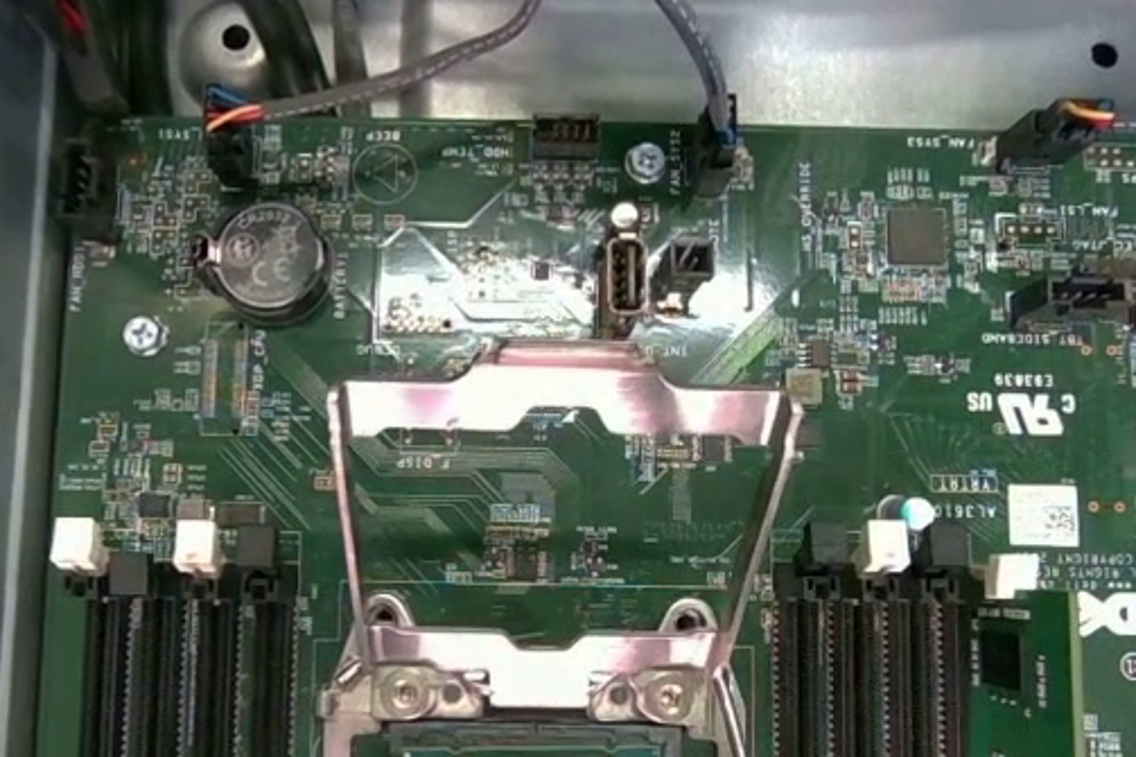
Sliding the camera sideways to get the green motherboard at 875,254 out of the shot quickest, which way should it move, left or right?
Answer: Left
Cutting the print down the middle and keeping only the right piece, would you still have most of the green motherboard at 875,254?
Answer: Yes
